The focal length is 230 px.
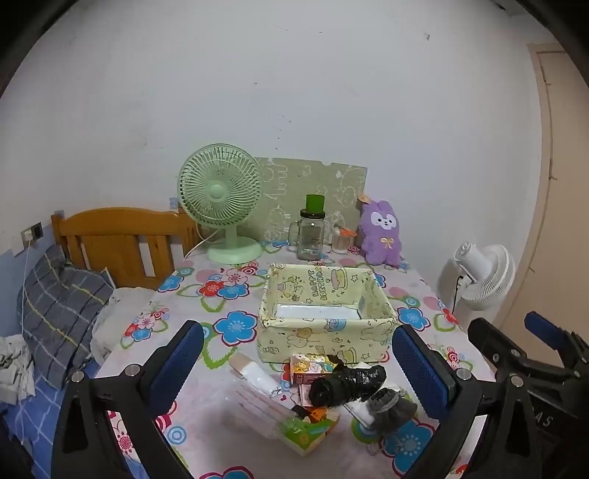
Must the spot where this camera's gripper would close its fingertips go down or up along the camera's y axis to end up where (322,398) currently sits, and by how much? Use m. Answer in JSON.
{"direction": "down", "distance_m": 0.119}

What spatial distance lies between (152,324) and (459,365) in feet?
1.958

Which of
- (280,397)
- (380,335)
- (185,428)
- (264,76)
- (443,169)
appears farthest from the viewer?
(443,169)

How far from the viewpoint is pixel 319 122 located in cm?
63.2

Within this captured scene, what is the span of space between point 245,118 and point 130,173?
492mm

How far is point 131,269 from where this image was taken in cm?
79.9

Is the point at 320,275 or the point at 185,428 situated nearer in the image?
the point at 185,428

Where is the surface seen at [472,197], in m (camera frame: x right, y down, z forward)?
(0.757, -0.257, 0.734)

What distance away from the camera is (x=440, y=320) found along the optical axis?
16.96 inches

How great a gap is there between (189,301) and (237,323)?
0.432 ft

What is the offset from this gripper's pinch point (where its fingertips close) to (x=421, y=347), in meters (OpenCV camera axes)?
(0.054, 0.004, -0.048)

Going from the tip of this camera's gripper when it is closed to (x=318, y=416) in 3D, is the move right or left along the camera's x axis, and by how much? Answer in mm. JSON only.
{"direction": "right", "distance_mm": 26}

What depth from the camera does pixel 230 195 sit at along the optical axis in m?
0.503

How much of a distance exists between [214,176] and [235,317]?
0.316m

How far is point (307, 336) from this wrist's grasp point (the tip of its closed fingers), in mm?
183

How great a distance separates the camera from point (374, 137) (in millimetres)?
652

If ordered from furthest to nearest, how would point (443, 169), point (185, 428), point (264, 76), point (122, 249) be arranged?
point (122, 249) > point (443, 169) > point (264, 76) > point (185, 428)

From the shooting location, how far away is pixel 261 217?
2.513 ft

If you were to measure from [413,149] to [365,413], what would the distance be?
79.7cm

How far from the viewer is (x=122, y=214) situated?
68.9 cm

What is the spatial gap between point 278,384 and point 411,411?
0.604 feet

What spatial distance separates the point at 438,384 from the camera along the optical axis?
61 millimetres

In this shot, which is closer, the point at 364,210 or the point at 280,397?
the point at 280,397

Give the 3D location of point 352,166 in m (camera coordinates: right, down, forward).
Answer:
(0.186, -0.302, 0.698)

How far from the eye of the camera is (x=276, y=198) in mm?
740

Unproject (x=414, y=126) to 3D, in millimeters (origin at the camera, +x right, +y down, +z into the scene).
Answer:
(417, -465, 628)

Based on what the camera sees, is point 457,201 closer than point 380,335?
No
